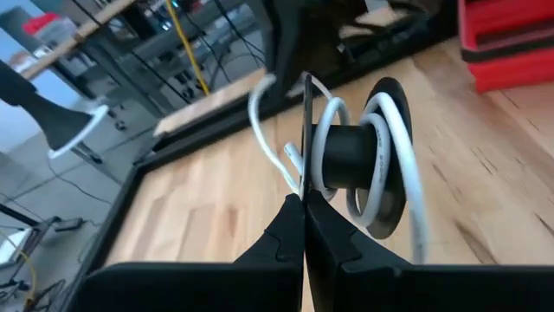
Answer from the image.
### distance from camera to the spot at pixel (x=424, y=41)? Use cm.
34.1

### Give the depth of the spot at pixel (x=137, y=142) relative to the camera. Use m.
2.739

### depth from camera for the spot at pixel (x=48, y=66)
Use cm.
217.5

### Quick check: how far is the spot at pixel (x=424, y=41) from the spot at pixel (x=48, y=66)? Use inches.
108.9

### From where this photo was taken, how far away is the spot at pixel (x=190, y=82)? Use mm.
2761

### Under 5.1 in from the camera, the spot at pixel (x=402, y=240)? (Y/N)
N

